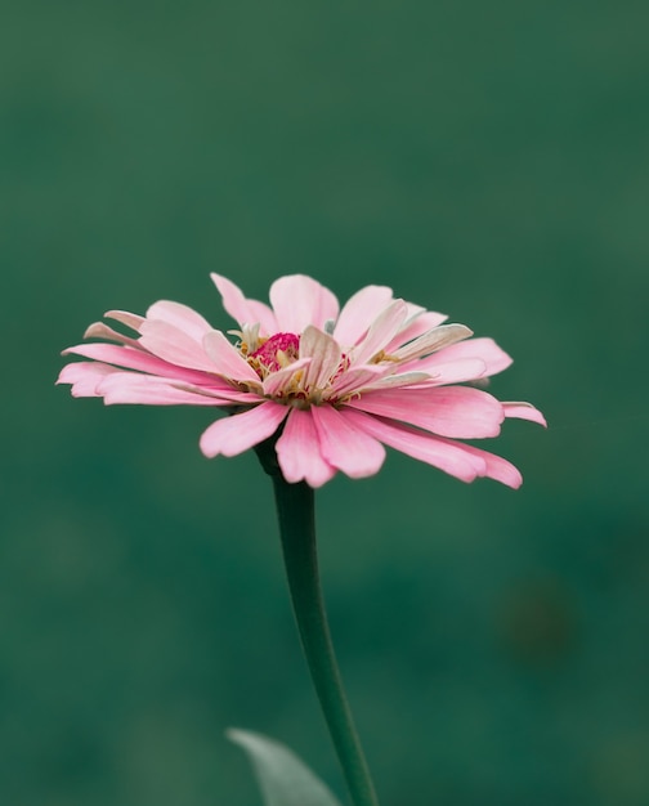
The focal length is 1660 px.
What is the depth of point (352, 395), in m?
0.25
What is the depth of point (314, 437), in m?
0.24
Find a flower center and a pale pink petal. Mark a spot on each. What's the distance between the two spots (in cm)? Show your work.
Flower center: pixel (274, 353), depth ≈ 26.1 cm
Pale pink petal: pixel (143, 363), depth ≈ 25.7 cm
Difference in the image plane ≈ 2.0 cm
Depth difference = 26.1 − 25.7 = 0.4 cm
Distance = √(difference in the image plane² + depth difference²) = √(2.0² + 0.4²) = 2.0 cm
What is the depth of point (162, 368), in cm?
25.6
